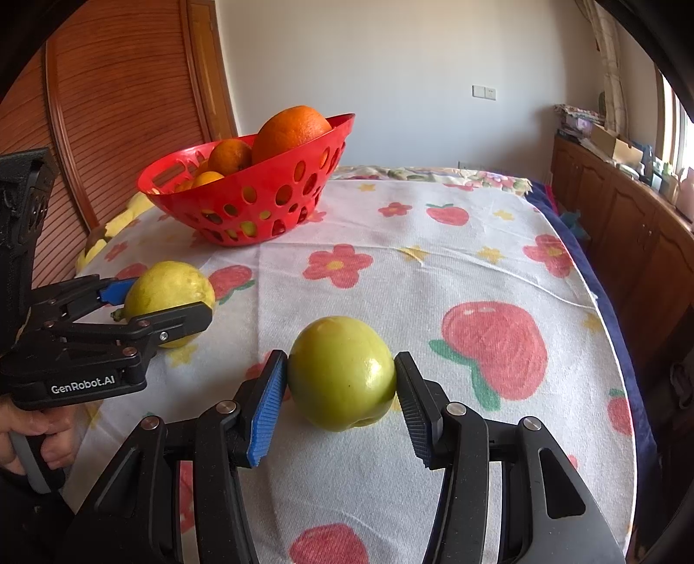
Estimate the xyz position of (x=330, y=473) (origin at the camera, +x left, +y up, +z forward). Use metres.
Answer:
(0.004, -0.088, 0.103)

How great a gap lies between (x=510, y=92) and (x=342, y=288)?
2.033 m

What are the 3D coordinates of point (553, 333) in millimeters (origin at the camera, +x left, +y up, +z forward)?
(-149, -32, 139)

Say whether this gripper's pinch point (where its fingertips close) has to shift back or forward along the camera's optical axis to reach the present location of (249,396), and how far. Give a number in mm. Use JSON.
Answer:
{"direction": "back", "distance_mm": 45}

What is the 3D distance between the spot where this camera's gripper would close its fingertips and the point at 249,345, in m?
0.072

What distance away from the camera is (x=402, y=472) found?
100 mm

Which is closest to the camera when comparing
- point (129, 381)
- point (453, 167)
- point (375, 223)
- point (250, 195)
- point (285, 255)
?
point (129, 381)

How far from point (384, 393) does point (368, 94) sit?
2010mm

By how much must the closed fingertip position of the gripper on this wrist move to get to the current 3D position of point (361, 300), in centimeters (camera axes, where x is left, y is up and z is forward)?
(-1.4, 2.7, 5.9)

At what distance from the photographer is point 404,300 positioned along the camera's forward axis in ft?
0.604

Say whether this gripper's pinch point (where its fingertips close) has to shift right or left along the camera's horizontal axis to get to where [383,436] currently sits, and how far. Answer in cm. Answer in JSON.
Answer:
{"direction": "right", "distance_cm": 2.0}

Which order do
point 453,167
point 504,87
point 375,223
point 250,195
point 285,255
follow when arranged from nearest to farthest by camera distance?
point 250,195 → point 285,255 → point 375,223 → point 504,87 → point 453,167

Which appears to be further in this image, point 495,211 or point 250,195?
point 495,211

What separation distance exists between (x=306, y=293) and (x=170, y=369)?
0.118 m

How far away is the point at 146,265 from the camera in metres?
0.268

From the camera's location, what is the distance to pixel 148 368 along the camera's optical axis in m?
0.156

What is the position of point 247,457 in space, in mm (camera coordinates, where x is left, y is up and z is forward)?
(26, -49, 62)

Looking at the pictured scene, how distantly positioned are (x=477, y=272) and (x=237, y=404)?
0.194 metres

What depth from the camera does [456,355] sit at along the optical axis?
0.145m

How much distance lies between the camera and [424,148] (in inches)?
67.09

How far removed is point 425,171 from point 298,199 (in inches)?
42.22

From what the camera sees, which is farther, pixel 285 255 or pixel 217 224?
pixel 285 255

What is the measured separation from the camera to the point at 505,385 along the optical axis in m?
0.124

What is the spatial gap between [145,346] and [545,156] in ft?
7.572

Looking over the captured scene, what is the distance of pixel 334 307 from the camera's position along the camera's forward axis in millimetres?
186

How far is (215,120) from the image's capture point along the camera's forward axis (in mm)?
1636

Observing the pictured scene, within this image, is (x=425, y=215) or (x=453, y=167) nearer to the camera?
(x=425, y=215)
